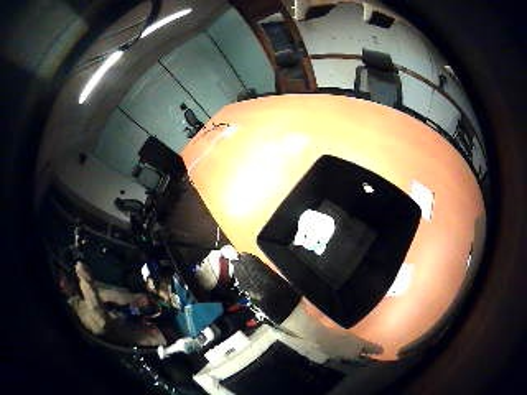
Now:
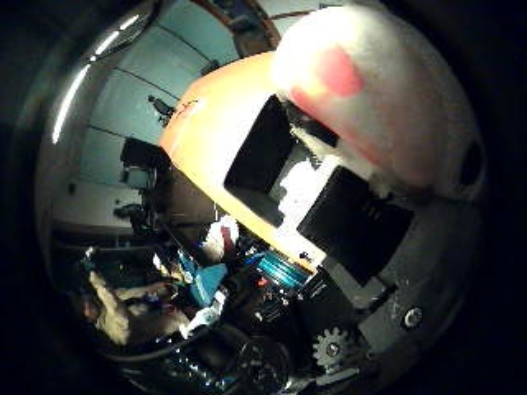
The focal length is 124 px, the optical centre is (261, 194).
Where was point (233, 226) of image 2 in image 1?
[232, 258]
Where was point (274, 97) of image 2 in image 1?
[327, 157]
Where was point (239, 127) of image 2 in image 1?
[268, 166]
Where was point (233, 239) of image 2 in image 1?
[230, 273]
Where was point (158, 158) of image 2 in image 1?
[175, 167]
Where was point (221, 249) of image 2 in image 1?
[215, 279]
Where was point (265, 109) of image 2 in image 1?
[316, 167]
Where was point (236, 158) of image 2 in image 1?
[276, 213]
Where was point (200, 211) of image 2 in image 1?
[201, 232]
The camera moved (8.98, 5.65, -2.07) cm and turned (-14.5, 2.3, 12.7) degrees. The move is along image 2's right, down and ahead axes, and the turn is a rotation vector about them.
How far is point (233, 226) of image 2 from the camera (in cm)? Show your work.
Same point in image 1: (232, 258)
Lens distortion: too large to triangulate
Depth by eye ≈ 121.4 cm
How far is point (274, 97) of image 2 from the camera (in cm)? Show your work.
Same point in image 1: (327, 157)
Lens distortion: too large to triangulate
Depth by eye ≈ 28.7 cm
